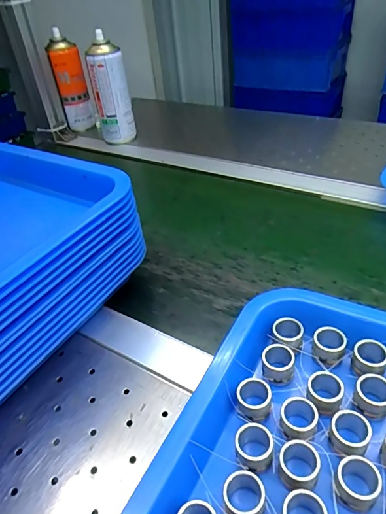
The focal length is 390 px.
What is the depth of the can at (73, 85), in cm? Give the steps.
Endpoints: (53, 26), (85, 131)
True size ≈ 21.2 cm
Apparent size = √((85 − 53)² + (131 − 26)²) = 110 px
Distance = focal length × true size / apparent size = 390 × 21.2 / 110 = 75.2 cm
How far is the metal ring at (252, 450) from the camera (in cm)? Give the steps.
Endpoints: (255, 423), (255, 471)
True size ≈ 3.3 cm
Apparent size = 471 − 423 = 48 px
Distance = focal length × true size / apparent size = 390 × 3.3 / 48 = 26.8 cm
